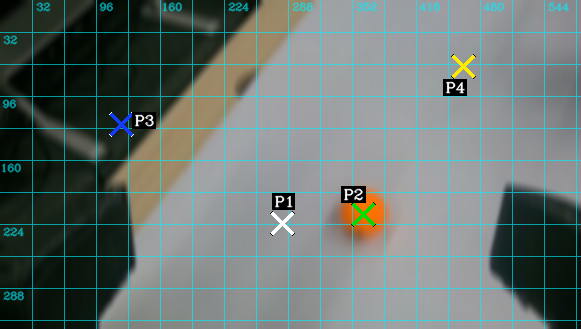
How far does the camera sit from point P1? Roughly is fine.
around 35 cm
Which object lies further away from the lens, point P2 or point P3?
point P3
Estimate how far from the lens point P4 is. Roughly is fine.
around 41 cm
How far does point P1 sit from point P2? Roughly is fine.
around 8 cm
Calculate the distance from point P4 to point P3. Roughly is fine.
around 136 cm
